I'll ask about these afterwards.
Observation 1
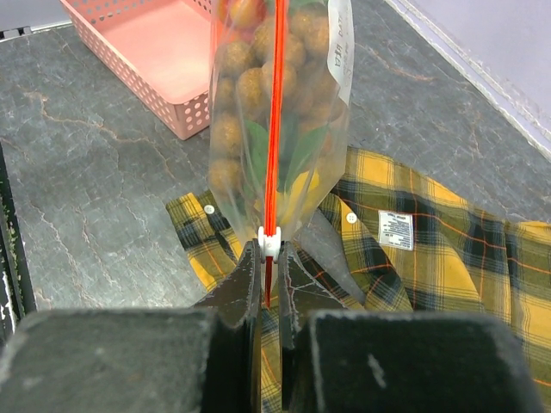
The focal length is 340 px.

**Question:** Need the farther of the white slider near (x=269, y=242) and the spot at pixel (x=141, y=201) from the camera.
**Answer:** The spot at pixel (x=141, y=201).

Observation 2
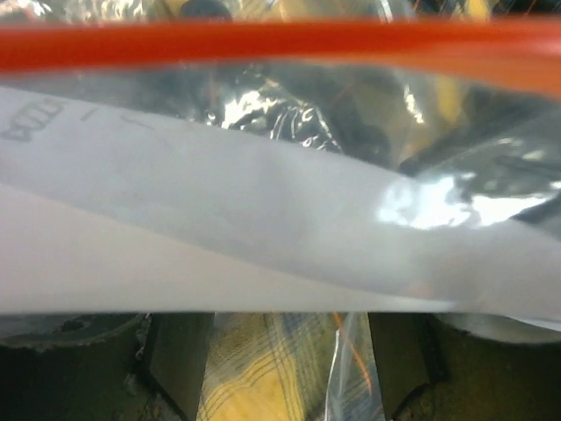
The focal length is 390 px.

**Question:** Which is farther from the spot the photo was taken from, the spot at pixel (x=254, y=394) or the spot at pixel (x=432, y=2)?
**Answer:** The spot at pixel (x=432, y=2).

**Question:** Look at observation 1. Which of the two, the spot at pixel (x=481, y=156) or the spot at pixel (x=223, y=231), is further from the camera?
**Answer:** The spot at pixel (x=481, y=156).

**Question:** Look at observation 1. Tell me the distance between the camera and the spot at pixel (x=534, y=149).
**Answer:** Roughly 515 mm.

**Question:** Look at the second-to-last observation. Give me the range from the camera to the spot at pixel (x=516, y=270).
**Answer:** Roughly 411 mm.

